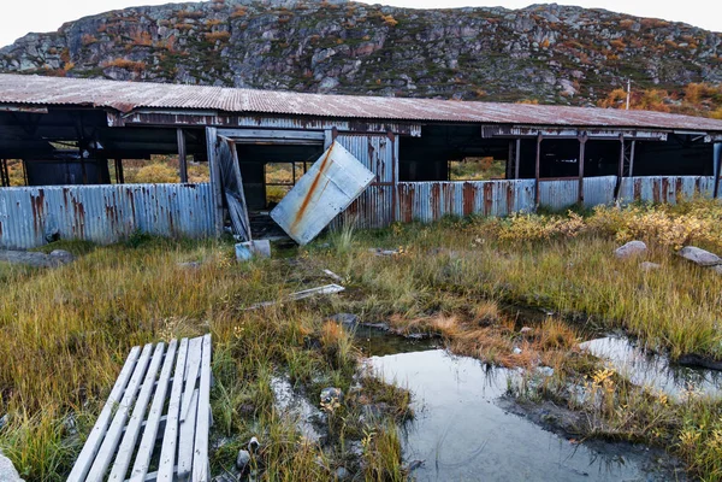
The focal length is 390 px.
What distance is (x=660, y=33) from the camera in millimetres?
46844

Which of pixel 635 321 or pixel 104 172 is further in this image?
pixel 104 172

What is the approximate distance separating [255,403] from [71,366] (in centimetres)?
179

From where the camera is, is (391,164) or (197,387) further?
(391,164)

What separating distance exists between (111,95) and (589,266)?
11.5 m

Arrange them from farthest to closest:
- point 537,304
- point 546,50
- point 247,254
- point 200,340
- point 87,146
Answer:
point 546,50 → point 87,146 → point 247,254 → point 537,304 → point 200,340

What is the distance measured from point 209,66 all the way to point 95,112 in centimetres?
3750

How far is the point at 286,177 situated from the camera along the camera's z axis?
27500mm

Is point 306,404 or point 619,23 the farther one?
point 619,23

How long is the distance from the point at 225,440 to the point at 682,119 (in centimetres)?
2121

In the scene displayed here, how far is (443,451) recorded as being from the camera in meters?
3.01

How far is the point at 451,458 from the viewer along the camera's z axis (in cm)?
294

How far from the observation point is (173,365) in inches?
153

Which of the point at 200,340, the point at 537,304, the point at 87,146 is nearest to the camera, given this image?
the point at 200,340

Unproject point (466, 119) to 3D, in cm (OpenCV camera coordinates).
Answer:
(311, -357, 1159)

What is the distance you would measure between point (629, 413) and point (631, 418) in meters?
0.05

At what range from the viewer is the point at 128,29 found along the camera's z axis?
49.4m

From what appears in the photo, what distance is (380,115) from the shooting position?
36.3ft

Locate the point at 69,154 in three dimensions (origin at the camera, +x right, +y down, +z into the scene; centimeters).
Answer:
(-1114, -329, 1498)

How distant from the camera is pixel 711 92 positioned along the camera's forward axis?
34.1m

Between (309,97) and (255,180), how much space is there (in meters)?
4.25

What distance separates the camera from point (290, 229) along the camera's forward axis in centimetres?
975

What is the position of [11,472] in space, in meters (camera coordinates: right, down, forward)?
(-1.82, 1.21, 2.04)
